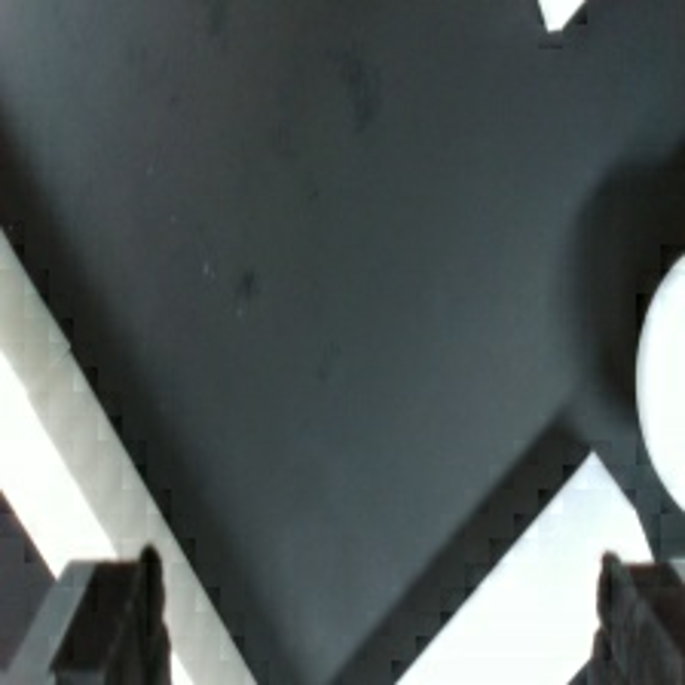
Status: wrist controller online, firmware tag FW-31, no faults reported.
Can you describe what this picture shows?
A close view of a dark, slightly marked surface with bright white shapes around its edges and the tips of a gripper at the bottom corners.
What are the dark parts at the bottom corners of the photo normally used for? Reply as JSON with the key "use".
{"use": "gripping and holding objects"}
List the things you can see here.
A dark grey surface, a pale strip on the left, a rounded white object on the right, a white flat-looking piece at the bottom, a small white piece at the top, and two gripper fingers.
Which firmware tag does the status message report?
FW-31
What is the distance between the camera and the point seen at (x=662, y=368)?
about 17.7 centimetres
